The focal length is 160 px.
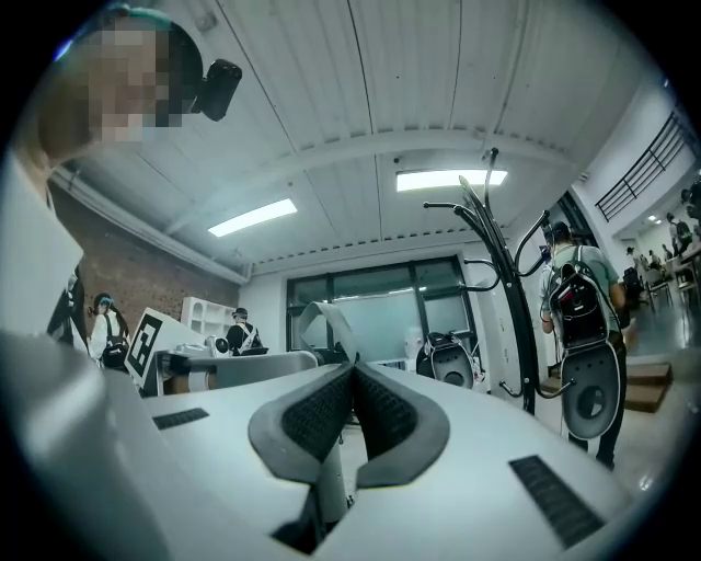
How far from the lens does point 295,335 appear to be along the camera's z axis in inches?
127.84

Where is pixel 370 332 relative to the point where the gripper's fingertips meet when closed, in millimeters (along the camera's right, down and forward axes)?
(342, 927, 2914)

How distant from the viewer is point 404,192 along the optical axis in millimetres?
1956

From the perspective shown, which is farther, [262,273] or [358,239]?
[262,273]

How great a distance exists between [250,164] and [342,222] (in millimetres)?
1473

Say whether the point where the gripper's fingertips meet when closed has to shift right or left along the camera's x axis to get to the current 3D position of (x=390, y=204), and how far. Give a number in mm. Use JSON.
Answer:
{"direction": "right", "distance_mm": 529}

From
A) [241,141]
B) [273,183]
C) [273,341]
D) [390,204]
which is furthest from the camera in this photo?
[273,341]

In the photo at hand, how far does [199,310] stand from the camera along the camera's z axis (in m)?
2.199

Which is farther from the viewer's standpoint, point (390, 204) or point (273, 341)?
point (273, 341)

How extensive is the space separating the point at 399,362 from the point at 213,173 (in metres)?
3.827

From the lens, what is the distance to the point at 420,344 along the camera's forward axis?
2.447 metres

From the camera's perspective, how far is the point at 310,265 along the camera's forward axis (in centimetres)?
321.2

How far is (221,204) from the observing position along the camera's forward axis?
176.7cm

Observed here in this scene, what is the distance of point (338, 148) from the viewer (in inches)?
49.90

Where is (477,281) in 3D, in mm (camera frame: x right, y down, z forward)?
(2236, 12, 2584)

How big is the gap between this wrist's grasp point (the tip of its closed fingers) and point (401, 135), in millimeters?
1799

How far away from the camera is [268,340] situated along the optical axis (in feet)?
9.695

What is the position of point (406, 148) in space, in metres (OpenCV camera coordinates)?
(0.481, -1.177, 1.210)

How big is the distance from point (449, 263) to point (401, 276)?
1.068 meters

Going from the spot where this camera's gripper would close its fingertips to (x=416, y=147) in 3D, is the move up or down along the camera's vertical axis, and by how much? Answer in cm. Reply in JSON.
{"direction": "up", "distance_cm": 123.9}

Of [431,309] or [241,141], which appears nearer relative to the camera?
[241,141]

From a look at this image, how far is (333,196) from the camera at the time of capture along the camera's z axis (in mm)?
1968

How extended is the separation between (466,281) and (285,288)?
3.676m

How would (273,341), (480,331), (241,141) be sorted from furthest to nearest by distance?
(273,341) > (480,331) > (241,141)

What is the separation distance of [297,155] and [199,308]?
2811mm

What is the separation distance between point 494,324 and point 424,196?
7.136 ft

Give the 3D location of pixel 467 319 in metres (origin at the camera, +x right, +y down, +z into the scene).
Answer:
(2.161, 0.739, 2.735)
